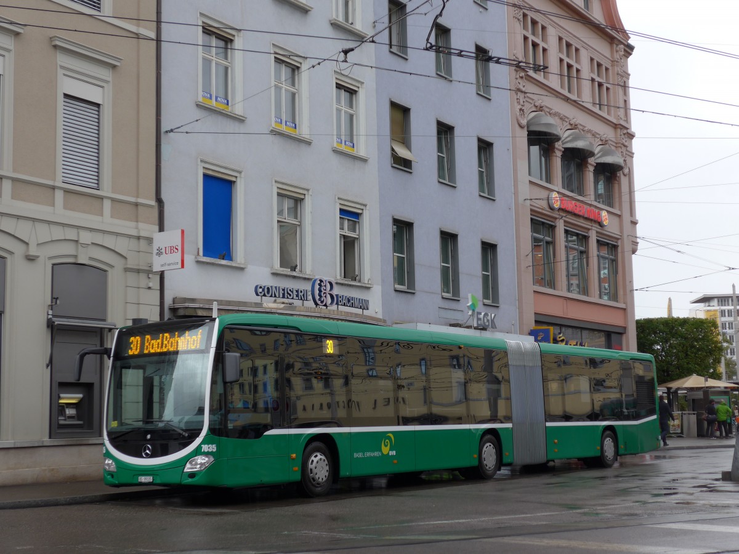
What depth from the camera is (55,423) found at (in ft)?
63.0

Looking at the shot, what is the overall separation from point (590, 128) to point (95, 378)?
88.4ft

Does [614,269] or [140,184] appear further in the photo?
[614,269]

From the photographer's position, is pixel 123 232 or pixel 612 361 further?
pixel 612 361

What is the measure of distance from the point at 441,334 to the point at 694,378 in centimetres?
2500

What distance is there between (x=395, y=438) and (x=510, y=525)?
6.70m

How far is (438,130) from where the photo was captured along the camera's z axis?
3212 cm

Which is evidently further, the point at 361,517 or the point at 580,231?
the point at 580,231

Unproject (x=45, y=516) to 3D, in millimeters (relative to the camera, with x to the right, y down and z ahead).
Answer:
(-4226, 3118, 13461)

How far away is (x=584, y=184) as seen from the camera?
40594mm

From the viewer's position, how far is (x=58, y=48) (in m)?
19.8

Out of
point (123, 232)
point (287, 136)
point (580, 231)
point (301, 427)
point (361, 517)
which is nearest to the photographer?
point (361, 517)

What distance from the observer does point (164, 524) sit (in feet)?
40.3

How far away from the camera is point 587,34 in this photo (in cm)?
4212

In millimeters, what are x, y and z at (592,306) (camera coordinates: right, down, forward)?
(8676, 1164, 40250)

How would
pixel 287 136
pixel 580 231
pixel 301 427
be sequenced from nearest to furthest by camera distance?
1. pixel 301 427
2. pixel 287 136
3. pixel 580 231

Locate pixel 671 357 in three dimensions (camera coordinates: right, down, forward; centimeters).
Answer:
(2175, 583, 7438)

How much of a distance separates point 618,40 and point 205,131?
2671 cm

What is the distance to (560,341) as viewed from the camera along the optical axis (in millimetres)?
35312

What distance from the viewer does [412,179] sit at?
30.1m

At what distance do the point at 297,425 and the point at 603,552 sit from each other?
7.45m

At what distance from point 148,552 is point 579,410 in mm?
16145

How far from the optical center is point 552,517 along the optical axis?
12.5 meters
